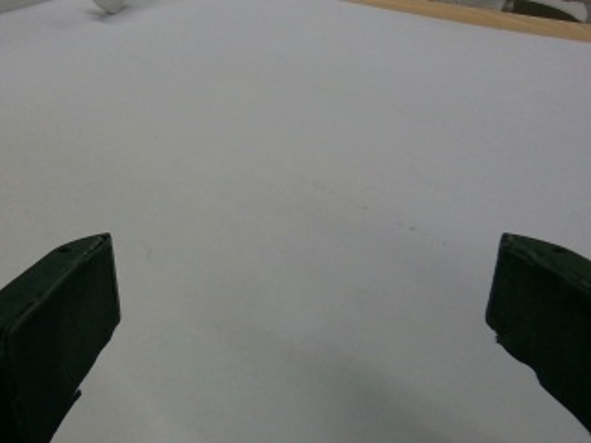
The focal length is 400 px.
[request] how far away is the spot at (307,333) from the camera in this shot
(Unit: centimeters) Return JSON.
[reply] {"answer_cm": 14.8}
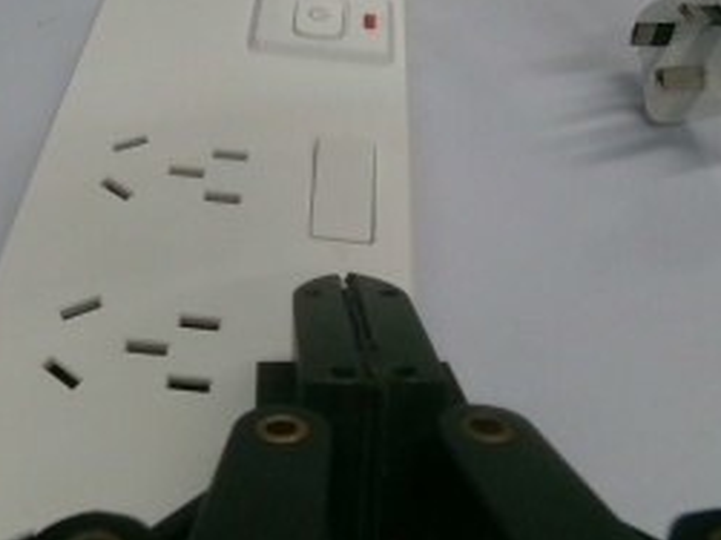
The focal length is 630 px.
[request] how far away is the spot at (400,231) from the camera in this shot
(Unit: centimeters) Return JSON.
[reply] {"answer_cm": 13.9}
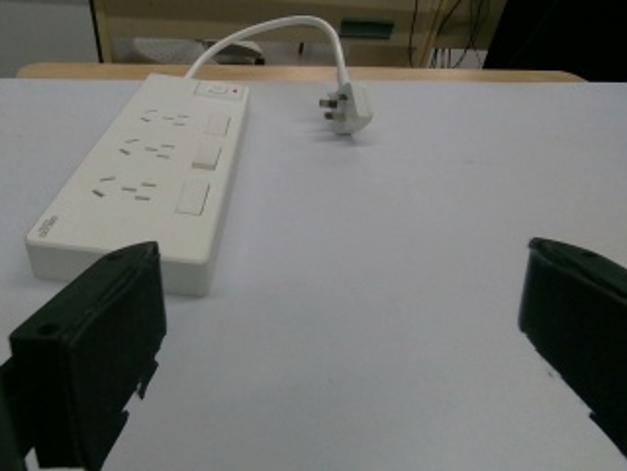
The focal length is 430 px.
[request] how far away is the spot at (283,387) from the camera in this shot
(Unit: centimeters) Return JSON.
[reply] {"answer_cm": 18.9}
